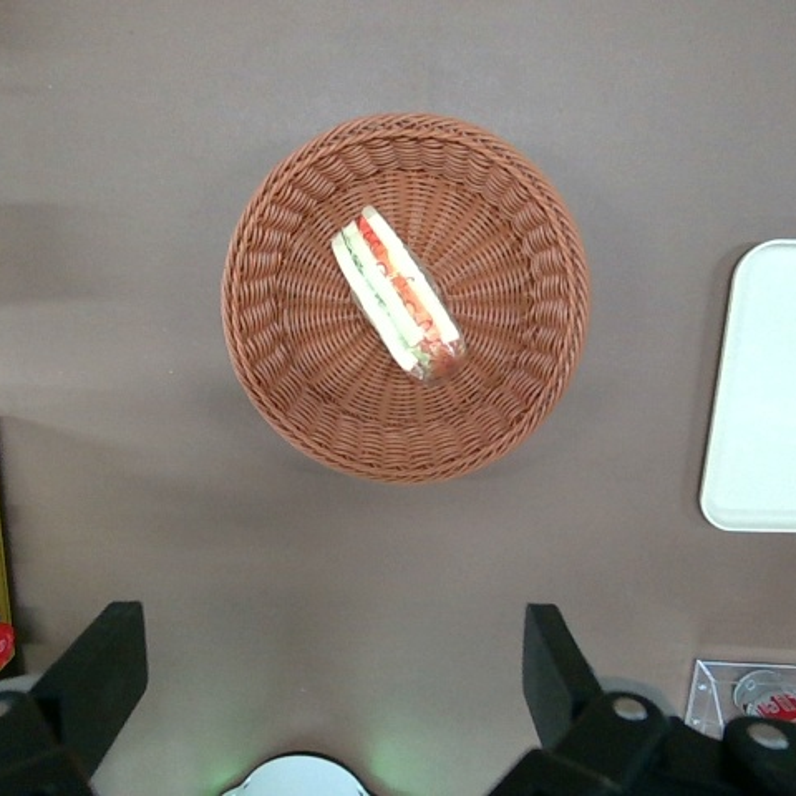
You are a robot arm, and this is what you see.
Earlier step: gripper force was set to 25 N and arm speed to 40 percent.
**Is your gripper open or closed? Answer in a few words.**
It is open.

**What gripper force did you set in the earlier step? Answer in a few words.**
25 N

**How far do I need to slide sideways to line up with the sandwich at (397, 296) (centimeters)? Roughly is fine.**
Right by 2 cm

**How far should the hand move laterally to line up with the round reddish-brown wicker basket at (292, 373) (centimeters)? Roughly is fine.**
Left by 7 cm

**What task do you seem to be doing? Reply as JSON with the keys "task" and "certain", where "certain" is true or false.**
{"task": "picking up or placing a food item", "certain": false}

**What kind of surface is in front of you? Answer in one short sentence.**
It is a plain, smooth grey surface.

